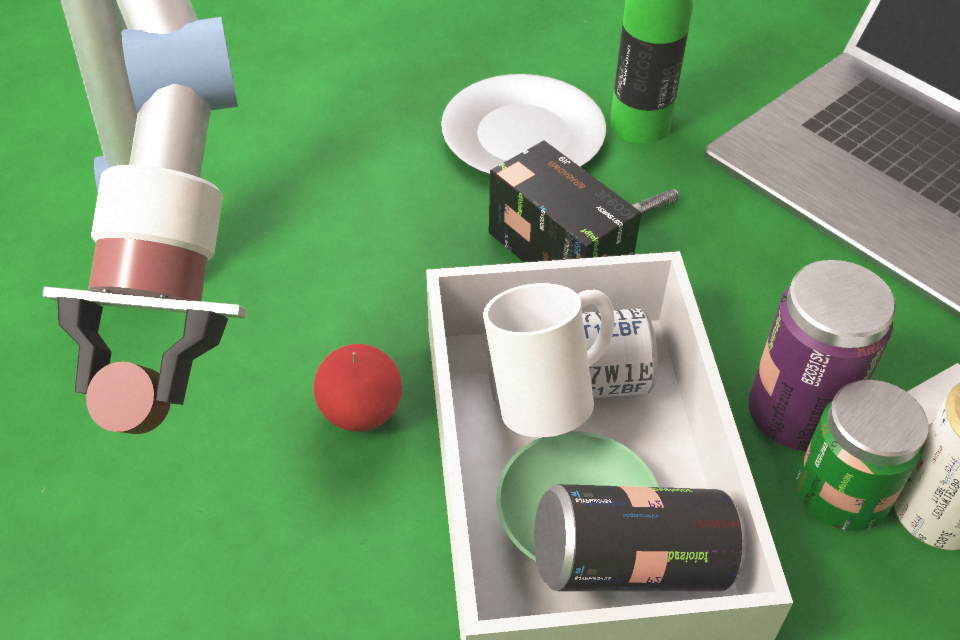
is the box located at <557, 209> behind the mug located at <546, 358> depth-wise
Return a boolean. true
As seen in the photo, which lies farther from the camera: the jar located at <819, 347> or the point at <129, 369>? the jar located at <819, 347>
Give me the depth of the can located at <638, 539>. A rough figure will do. approximately 66cm
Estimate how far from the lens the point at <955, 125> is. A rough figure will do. approximately 106cm
